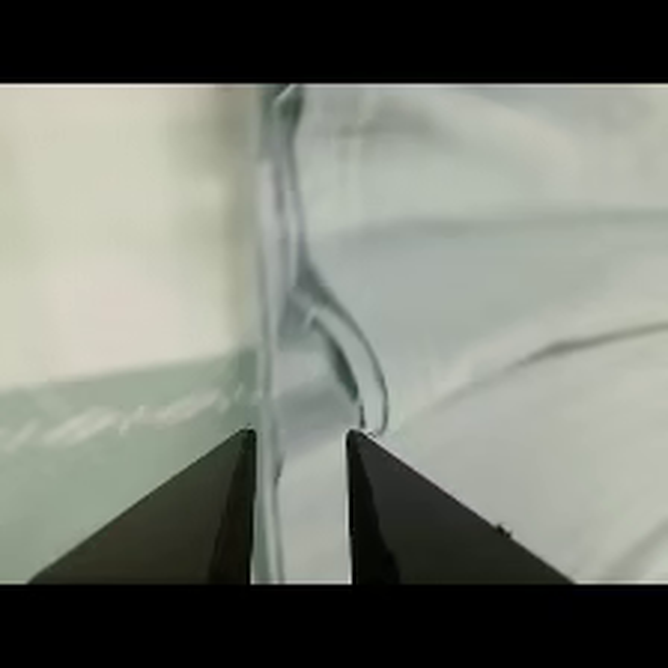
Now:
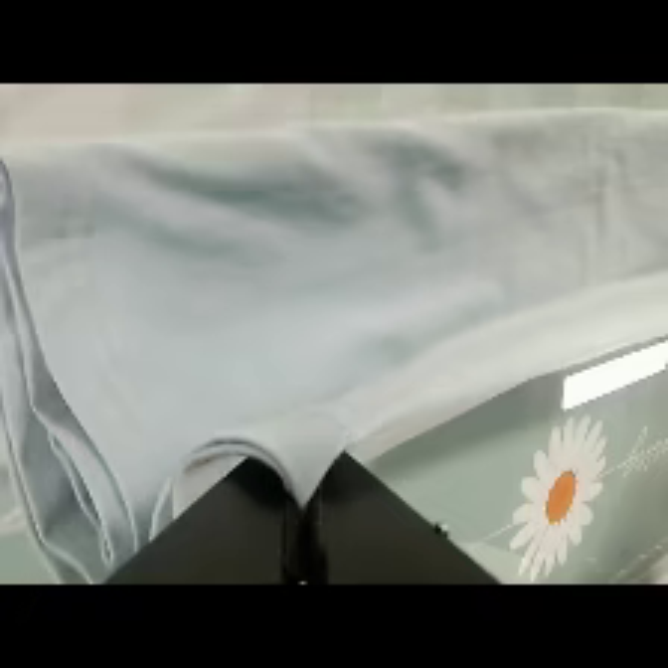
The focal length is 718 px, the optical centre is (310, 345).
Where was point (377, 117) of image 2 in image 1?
out of view
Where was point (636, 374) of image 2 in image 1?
out of view
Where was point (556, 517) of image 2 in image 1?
out of view
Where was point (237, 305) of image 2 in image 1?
[490, 208]
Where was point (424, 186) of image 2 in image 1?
out of view
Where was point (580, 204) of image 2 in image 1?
out of view
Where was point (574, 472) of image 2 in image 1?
out of view
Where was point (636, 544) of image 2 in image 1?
out of view
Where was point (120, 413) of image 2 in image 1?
[366, 309]
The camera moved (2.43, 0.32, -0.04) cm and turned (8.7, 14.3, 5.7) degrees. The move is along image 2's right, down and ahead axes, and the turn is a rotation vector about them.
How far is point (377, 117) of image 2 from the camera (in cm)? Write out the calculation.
Same point in image 1: out of view, so can't triangulate
Depth ≈ 30.9 cm
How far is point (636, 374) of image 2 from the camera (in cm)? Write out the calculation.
Same point in image 1: out of view, so can't triangulate
Depth ≈ 53.3 cm
